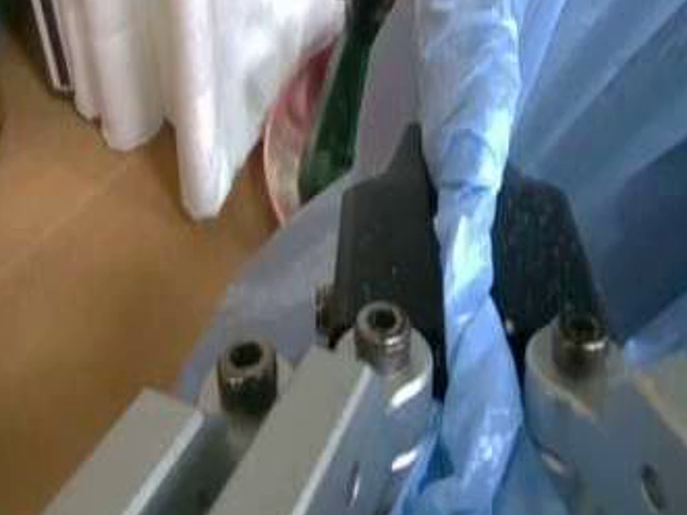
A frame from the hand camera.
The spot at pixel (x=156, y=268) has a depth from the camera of 54 cm.
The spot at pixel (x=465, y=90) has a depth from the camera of 10 cm.
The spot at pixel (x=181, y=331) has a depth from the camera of 52 cm.
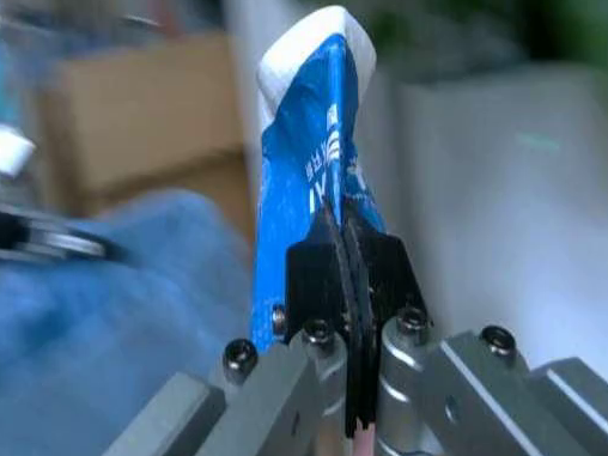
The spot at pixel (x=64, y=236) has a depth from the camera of 36 cm.
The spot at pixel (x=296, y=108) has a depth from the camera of 16 cm.
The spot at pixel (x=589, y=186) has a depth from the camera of 32 cm.
